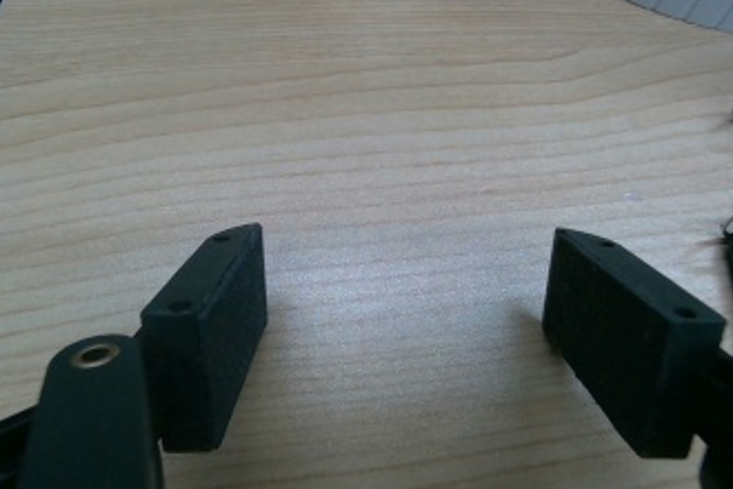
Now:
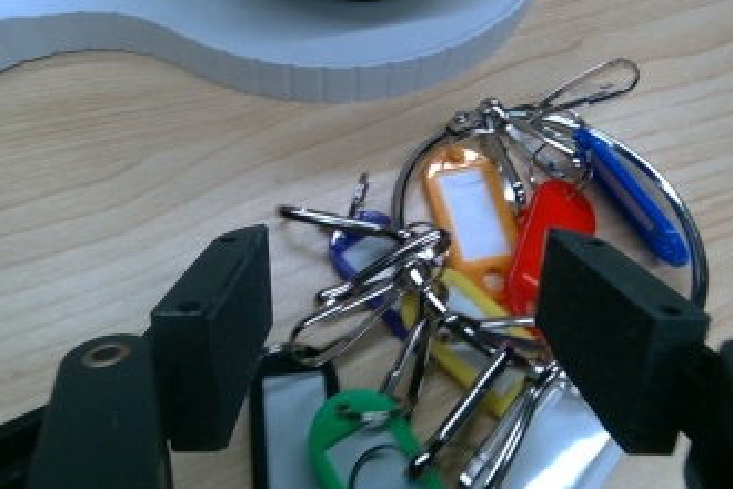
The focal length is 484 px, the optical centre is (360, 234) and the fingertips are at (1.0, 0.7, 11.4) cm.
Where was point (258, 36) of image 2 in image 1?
out of view
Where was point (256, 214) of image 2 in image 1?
[698, 112]
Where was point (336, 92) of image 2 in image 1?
out of view
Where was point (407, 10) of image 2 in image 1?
out of view
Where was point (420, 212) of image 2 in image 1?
out of view
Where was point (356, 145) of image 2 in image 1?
out of view
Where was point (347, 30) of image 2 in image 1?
out of view
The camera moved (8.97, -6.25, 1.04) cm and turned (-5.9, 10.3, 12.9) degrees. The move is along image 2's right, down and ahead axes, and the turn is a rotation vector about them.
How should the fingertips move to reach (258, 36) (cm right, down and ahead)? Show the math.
Same point in image 1: out of view, so can't triangulate
Depth by eye ≈ 14.7 cm
Right of the camera = (x - centre x) × depth / focal length = (258 - 360) × 14.7 / 484 = -3.1 cm
Down from the camera = (y - centre y) × depth / focal length = (36 - 234) × 14.7 / 484 = -6.0 cm
Offset = (right, down, depth) - fingertips = (-3.1, -6.0, 14.7) - (1.0, 0.7, 11.4) = (-4.1, -6.7, 3.3) cm
Between the fingers? no
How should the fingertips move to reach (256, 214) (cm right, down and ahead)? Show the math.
Same point in image 1: (698, 112)
Lens distortion: small
Without the rotation = (698, 112) rotated by (5.9, -10.3, -12.9) degrees = (555, 12)
Parallax in x = 555 - 256 = 299 px
Pixels from centre = 555 - 360 = 195 px
Depth = (focal length × move right - pixels from centre × move ahead) / parallax = (484 × 8.97 - 195 × 1.04) / 299 = (4341.48 - 202.8) / 299 = 4138.68 / 299 = 13.8 cm
Right of the camera = (x - centre x) × depth / focal length = (256 - 360) × 13.8 / 484 = -3.0 cm
Down from the camera = (y - centre y) × depth / focal length = (214 - 234) × 13.8 / 484 = -0.6 cm
Offset = (right, down, depth) - fingertips = (-3.0, -0.6, 13.8) - (1.0, 0.7, 11.4) = (-4.0, -1.3, 2.4) cm
Between the fingers? no
